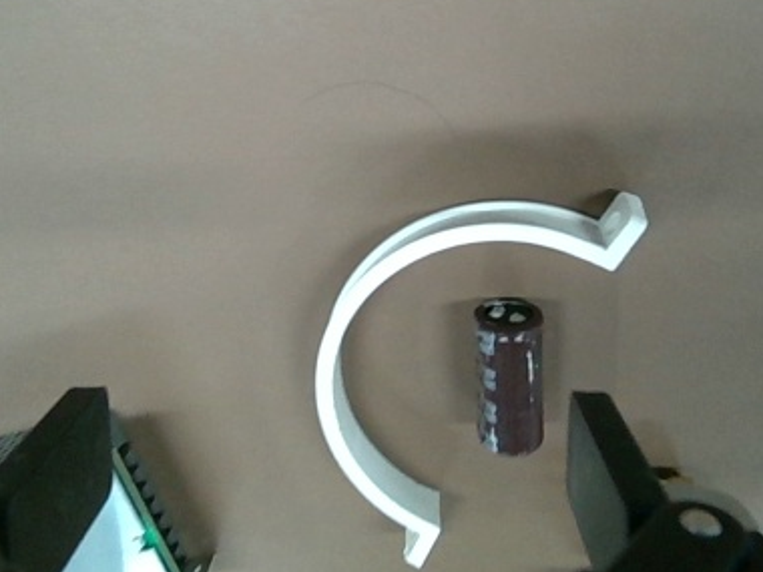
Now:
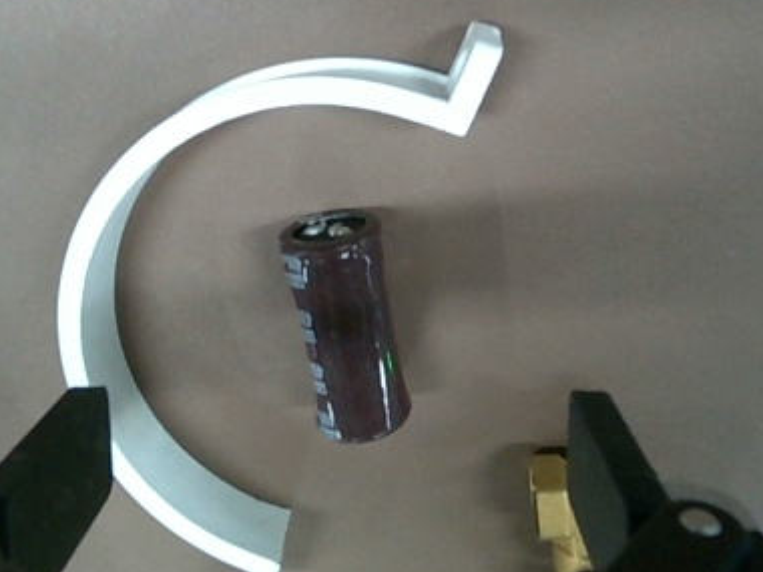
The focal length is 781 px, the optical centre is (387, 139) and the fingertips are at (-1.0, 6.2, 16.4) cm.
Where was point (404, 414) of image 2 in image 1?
[540, 440]
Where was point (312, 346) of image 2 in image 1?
[490, 391]
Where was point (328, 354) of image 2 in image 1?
[501, 398]
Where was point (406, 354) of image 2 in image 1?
[540, 397]
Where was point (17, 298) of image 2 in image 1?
[271, 335]
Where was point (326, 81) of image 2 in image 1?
[517, 226]
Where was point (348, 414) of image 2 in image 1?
[507, 438]
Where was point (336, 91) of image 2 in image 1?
[524, 233]
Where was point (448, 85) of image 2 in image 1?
[600, 230]
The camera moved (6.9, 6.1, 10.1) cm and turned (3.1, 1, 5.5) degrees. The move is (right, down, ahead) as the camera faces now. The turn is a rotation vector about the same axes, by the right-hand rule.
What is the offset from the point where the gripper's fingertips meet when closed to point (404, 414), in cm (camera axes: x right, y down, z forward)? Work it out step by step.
In image 1: (540, 440)
Lens distortion: small
Without the rotation = (540, 440) rotated by (-3.1, -1, -5.5) degrees = (560, 472)
Shift in x = 560 - 404 = 156 px
Pixels from centre = 560 - 387 = 173 px
Depth = (focal length * move right - pixels from centre * move ahead) / shift = (781 * 6.9 - 173 * 10.1) / 156 = (5388.9 - 1747.3) / 156 = 3641.6 / 156 = 23.3 cm
Right of the camera = (x - centre x) * depth / focal length = (404 - 387) * 23.3 / 781 = 0.5 cm
Down from the camera = (y - centre y) * depth / focal length = (414 - 139) * 23.3 / 781 = 8.2 cm
From the fingertips = (right, down, depth) - fingertips = (0.5, 8.2, 23.3) - (-1.0, 6.2, 16.4) = (1.5, 2.0, 6.9) cm
Between the fingers? no
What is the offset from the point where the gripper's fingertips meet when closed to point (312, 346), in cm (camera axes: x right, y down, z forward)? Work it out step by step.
In image 1: (490, 391)
Lens distortion: small
Without the rotation = (490, 391) rotated by (-3.1, -1, -5.5) degrees = (504, 427)
Shift in x = 504 - 312 = 192 px
Pixels from centre = 504 - 387 = 117 px
Depth = (focal length * move right - pixels from centre * move ahead) / shift = (781 * 6.9 - 117 * 10.1) / 192 = (5388.9 - 1181.7) / 192 = 4207.2 / 192 = 21.9 cm
Right of the camera = (x - centre x) * depth / focal length = (312 - 387) * 21.9 / 781 = -2.1 cm
Down from the camera = (y - centre y) * depth / focal length = (346 - 139) * 21.9 / 781 = 5.8 cm
From the fingertips = (right, down, depth) - fingertips = (-2.1, 5.8, 21.9) - (-1.0, 6.2, 16.4) = (-1.1, -0.4, 5.5) cm
Between the fingers? no
